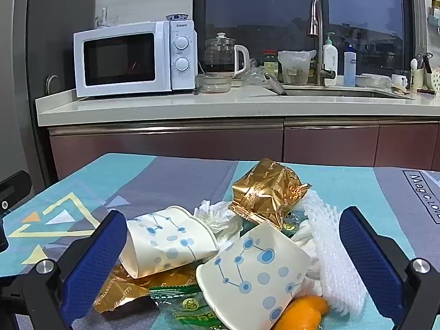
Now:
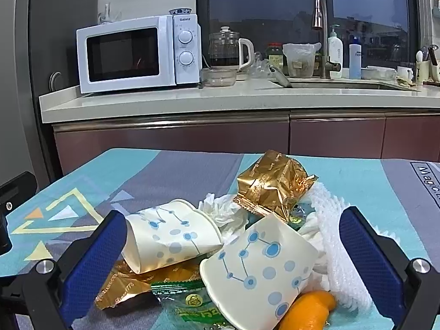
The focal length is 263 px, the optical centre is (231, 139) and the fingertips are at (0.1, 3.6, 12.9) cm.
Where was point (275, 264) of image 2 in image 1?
[269, 270]
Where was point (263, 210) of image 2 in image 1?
[257, 218]
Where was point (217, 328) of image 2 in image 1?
out of view
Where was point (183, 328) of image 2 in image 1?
out of view
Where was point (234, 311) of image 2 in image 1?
[229, 315]
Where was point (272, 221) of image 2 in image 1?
[266, 228]
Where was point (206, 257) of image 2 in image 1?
[202, 262]
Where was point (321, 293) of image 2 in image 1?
[314, 298]
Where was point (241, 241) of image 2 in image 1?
[236, 247]
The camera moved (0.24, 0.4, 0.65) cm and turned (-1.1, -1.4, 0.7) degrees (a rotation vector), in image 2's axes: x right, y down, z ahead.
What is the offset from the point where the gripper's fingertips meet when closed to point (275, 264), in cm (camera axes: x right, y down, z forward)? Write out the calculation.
Same point in image 1: (269, 270)
Lens distortion: too large to triangulate
Depth: about 15.8 cm
Right of the camera: about 2.9 cm
Down from the camera: about 8.3 cm
From the fingertips = (right, down, depth) - fingertips = (2.9, 8.3, 15.8) - (0.1, 3.6, 12.9) = (2.8, 4.7, 2.9) cm
Between the fingers? no
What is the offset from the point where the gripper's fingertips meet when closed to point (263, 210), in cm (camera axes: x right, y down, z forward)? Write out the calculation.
Same point in image 1: (257, 218)
Lens distortion: small
Corrected for the turn = (257, 218) rotated by (1.1, 1.4, -0.7) degrees = (264, 212)
Disparity in y = 212 - 210 = 2 px, too small to triangulate
Depth: about 25.8 cm
Right of the camera: about 3.2 cm
Down from the camera: about 7.3 cm
From the fingertips = (right, down, depth) - fingertips = (3.2, 7.3, 25.8) - (0.1, 3.6, 12.9) = (3.1, 3.7, 12.9) cm
Between the fingers? no
